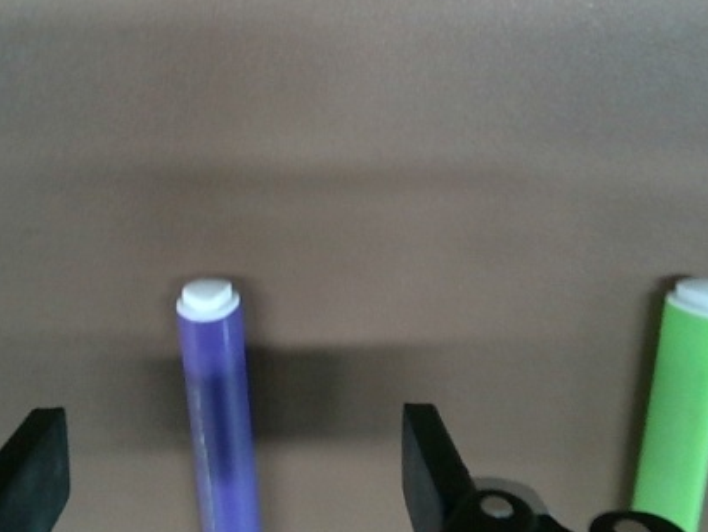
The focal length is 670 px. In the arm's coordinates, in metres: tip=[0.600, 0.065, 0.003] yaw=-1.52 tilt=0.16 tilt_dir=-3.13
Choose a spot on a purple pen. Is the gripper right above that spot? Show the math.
Purple pen: pixel (218, 425)
Spot straight below the gripper: (237, 417)
Offset right in the picture: about -0.005 m
Offset up in the picture: about -0.003 m
Picture right, in the arm's axes = (cos(yaw), sin(yaw)) = (cos(-1.52), sin(-1.52)) = (0.051, -0.999)
Picture up, in the arm's axes = (-sin(yaw), cos(yaw)) = (0.999, 0.051)
Move = offset right * picture right + offset up * picture up = -0.005 * (0.051, -0.999) + (-0.003) * (0.999, 0.051) = (-0.003, 0.005) m
Target = tip + move = (0.600, 0.065) + (-0.003, 0.005) = (0.597, 0.070) m
Length of the move = sqrt((-0.003)^2 + 0.005^2) = 0.006 m
Lined up (within 0.02 m)? 0.006 < 0.02, so yes
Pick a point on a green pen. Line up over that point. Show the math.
Green pen: pixel (686, 401)
Spot straight below the gripper: (237, 417)
Offset right in the picture: about 0.113 m
Offset up in the picture: about 0.001 m
Picture right, in the arm's axes = (cos(yaw), sin(yaw)) = (cos(-1.52), sin(-1.52)) = (0.051, -0.999)
Picture up, in the arm's axes = (-sin(yaw), cos(yaw)) = (0.999, 0.051)
Move = offset right * picture right + offset up * picture up = 0.113 * (0.051, -0.999) + 0.001 * (0.999, 0.051) = (0.007, -0.113) m
Target = tip + move = (0.600, 0.065) + (0.007, -0.113) = (0.607, -0.048) m
Length of the move = sqrt(0.007^2 + (-0.113)^2) = 0.113 m
Lined up already (within 0.02 m)? 0.113 >= 0.02, so no
